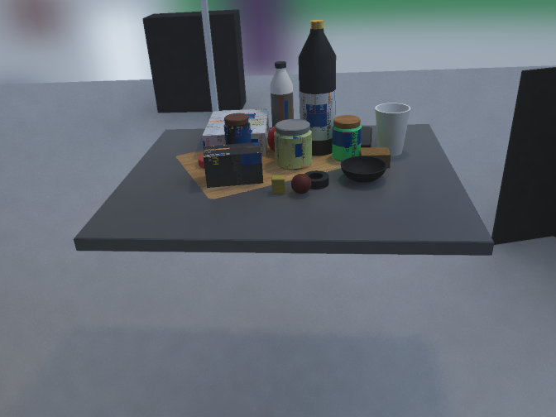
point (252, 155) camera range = 108.2 cm
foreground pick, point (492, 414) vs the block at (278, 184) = the block at (278, 184)
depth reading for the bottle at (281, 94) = 132.8 cm
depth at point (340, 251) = 90.1 cm
